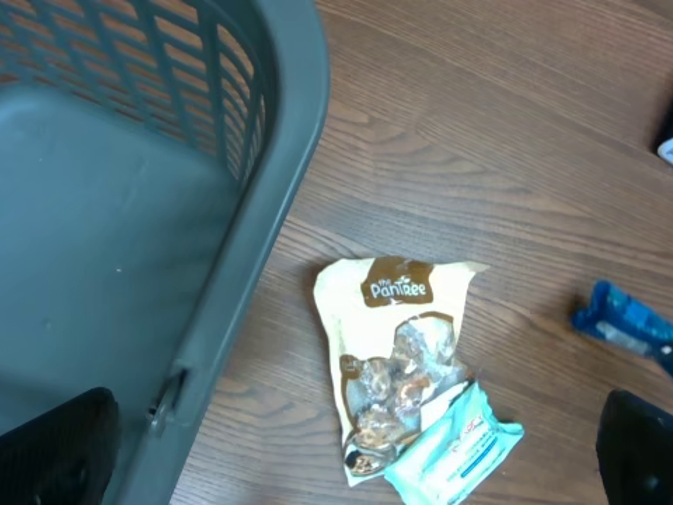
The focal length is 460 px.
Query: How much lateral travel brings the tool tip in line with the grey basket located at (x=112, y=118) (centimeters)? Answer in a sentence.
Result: Centering the tool tip on the grey basket calls for a sideways translation of 20.5 cm left.
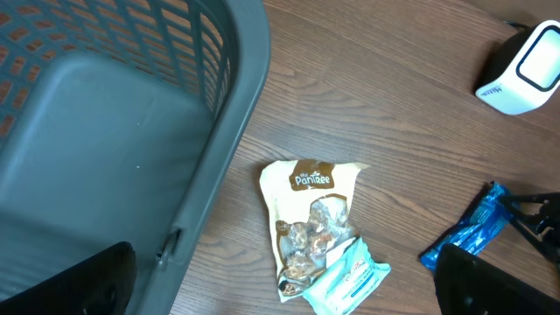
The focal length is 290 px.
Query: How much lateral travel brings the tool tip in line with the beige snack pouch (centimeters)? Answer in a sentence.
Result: Centering the tool tip on the beige snack pouch calls for a sideways translation of 3.5 cm right.
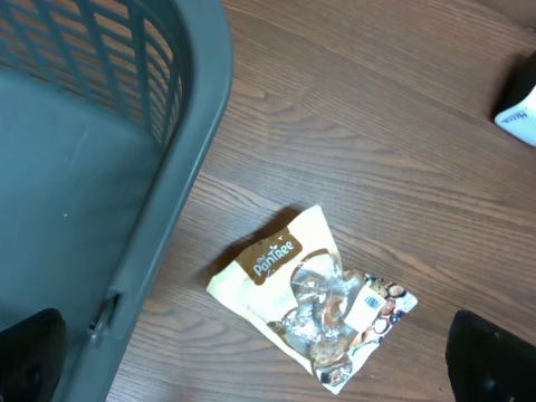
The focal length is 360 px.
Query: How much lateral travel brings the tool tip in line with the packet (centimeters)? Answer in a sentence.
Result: Centering the tool tip on the packet calls for a sideways translation of 8.4 cm right.
